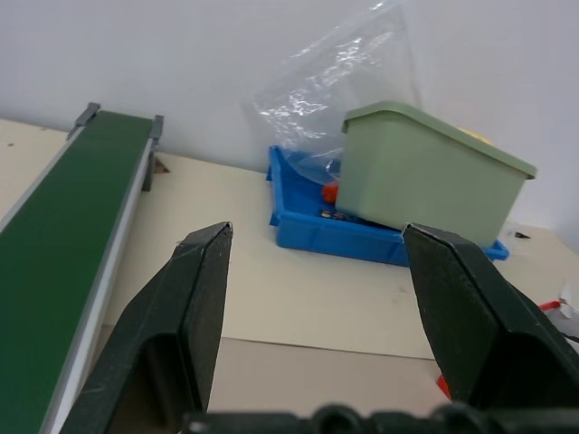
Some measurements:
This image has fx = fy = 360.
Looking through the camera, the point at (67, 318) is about 9.2 inches away.
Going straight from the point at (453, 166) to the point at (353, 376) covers 12.5 inches.
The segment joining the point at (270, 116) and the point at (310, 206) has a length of 6.6 inches.
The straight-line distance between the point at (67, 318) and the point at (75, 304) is 0.5 inches.
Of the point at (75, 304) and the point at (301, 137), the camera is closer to the point at (75, 304).
